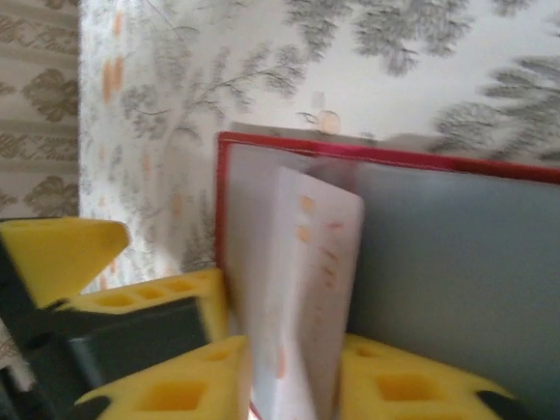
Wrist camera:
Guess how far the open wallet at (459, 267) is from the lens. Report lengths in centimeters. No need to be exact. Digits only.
8
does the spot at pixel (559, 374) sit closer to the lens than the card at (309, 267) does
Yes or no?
yes
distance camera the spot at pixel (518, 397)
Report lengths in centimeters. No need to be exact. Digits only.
7
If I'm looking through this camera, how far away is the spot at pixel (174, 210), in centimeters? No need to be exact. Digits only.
22
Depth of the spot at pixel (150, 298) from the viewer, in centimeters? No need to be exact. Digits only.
12
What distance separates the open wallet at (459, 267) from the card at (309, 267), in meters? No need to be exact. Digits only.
0.04
